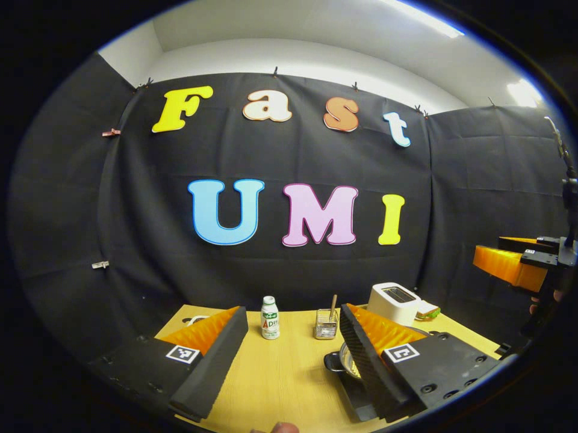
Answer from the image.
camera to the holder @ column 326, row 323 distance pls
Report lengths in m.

Approximately 0.55 meters.

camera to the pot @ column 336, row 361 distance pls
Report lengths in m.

Approximately 0.35 meters.

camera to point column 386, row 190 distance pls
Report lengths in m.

Approximately 0.90 meters.

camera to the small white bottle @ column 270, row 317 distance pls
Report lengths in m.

Approximately 0.53 meters.

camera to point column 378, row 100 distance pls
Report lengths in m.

Approximately 0.89 meters.

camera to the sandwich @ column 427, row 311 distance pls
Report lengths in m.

Approximately 0.52 meters.

